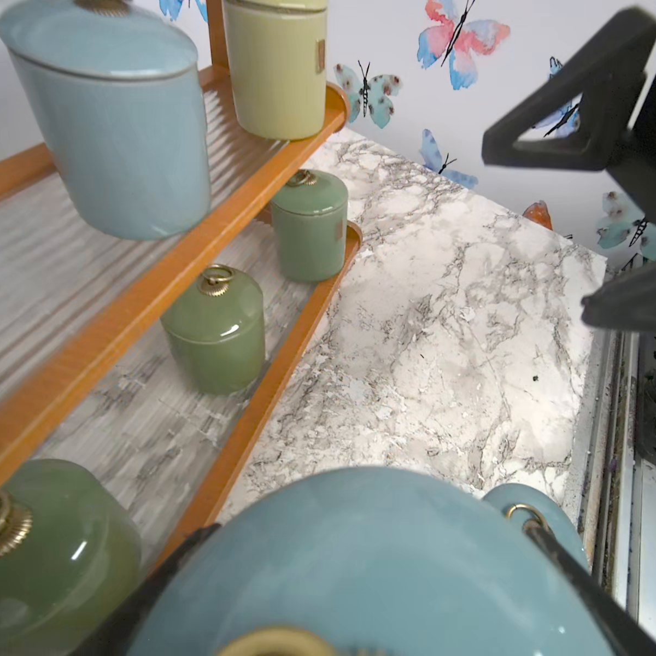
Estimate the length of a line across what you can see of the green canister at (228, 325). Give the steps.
Real size: about 8.3 cm
Edge pixels: (183, 371), (261, 293)
Apparent size = sqrt((261 - 183)^2 + (371 - 293)^2) = 110 px
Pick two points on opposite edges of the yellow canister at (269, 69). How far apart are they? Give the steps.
Real size: about 7.1 cm
Edge pixels: (230, 69), (324, 69)
Apparent size = 324 - 230 = 94 px
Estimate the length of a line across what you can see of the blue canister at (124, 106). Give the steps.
Real size: about 7.9 cm
Edge pixels: (46, 141), (197, 75)
Apparent size = sqrt((197 - 46)^2 + (141 - 75)^2) = 165 px
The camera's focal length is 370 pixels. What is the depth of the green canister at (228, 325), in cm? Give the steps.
Distance = focal length * real size / apparent size = 370 * 8.3 / 110 = 27.9 cm
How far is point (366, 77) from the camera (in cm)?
74.2
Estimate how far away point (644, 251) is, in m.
0.64
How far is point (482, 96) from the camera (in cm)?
65.0
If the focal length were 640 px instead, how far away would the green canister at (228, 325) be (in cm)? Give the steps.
Distance = focal length * real size / apparent size = 640 * 8.3 / 110 = 48.3 cm
